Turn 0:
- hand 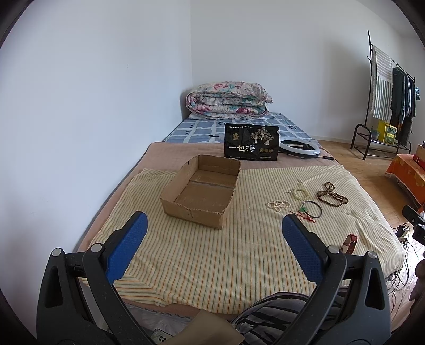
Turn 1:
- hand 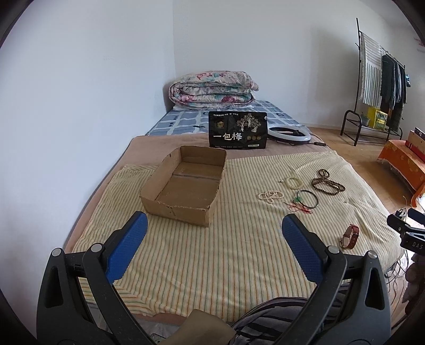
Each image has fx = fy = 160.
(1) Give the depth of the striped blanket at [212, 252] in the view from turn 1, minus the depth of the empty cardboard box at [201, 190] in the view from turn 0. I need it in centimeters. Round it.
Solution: -22 cm.
